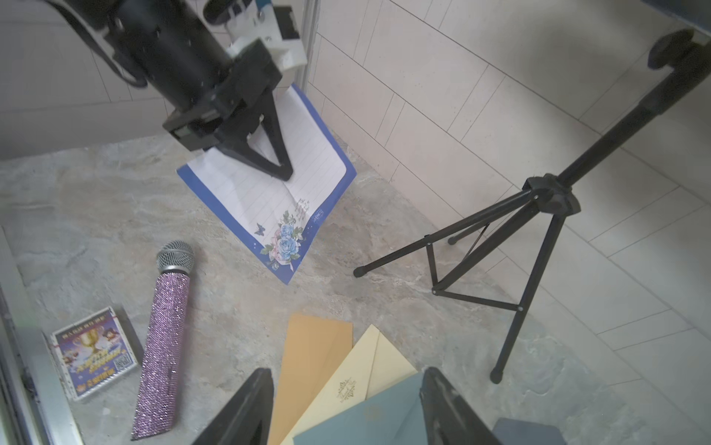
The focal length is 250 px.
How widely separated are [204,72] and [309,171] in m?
0.128

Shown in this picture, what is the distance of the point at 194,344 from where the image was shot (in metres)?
0.357

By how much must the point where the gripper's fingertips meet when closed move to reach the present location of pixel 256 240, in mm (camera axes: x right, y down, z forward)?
(-87, -46, 151)

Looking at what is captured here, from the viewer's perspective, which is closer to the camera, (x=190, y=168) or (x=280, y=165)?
(x=190, y=168)

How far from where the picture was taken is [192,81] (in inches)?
7.01

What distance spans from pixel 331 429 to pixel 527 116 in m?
0.583

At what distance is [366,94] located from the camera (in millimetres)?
660

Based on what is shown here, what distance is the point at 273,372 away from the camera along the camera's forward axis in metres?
0.366

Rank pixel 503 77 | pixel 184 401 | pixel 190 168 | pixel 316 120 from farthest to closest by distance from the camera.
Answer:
pixel 503 77, pixel 184 401, pixel 316 120, pixel 190 168

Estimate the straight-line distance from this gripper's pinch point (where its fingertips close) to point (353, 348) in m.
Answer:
0.348

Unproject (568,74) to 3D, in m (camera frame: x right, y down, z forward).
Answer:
(0.362, -0.241, 0.401)

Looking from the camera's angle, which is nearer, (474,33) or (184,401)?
(184,401)

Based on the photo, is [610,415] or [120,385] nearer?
[120,385]

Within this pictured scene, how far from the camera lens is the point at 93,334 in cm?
31.2

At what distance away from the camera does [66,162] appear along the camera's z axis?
1.509ft

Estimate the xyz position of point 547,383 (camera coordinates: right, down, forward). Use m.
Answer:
(0.403, 0.273, 0.492)

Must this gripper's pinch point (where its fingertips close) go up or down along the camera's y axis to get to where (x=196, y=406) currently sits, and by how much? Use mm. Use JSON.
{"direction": "down", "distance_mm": 153}

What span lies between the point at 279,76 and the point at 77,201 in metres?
0.461

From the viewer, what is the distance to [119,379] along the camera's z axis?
30.2cm

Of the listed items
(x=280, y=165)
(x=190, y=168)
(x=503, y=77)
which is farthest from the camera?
(x=503, y=77)

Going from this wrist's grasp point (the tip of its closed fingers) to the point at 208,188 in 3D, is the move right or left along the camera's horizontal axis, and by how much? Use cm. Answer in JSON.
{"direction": "left", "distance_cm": 12.2}

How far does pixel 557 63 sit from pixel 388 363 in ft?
1.759

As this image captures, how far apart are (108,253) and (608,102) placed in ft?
2.651

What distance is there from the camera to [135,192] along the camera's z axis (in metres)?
0.468

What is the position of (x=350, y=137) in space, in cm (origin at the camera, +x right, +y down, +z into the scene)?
(1.9, -27.7, 75.3)

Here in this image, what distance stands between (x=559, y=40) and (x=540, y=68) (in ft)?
0.120

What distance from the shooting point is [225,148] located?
0.205 metres
